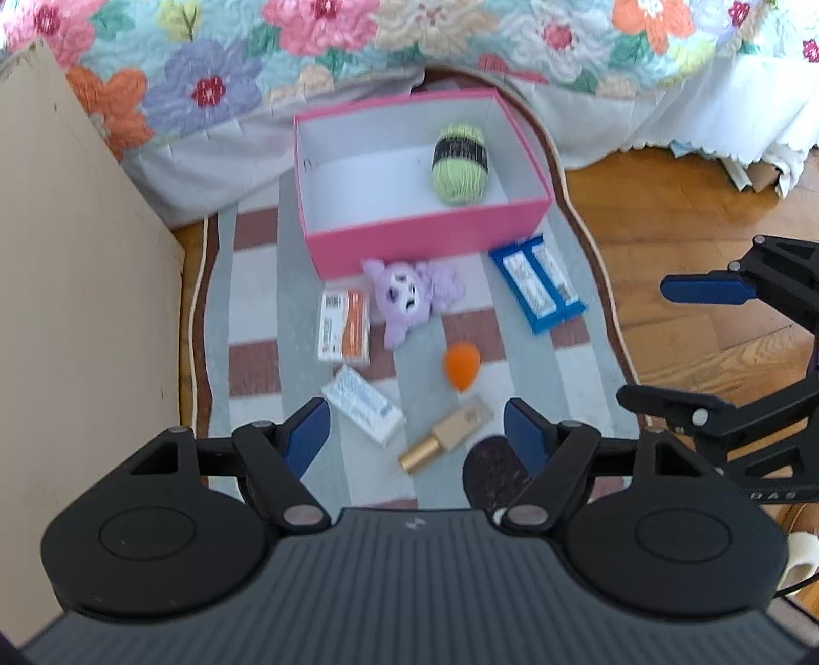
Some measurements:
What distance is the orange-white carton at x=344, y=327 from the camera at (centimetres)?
41.9 centimetres
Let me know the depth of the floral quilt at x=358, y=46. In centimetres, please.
41.3 centimetres
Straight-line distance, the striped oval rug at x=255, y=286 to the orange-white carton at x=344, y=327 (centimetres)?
14.9 centimetres
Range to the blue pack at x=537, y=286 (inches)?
18.3 inches
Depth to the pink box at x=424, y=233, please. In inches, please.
16.5 inches
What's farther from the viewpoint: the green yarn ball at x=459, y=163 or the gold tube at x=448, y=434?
the green yarn ball
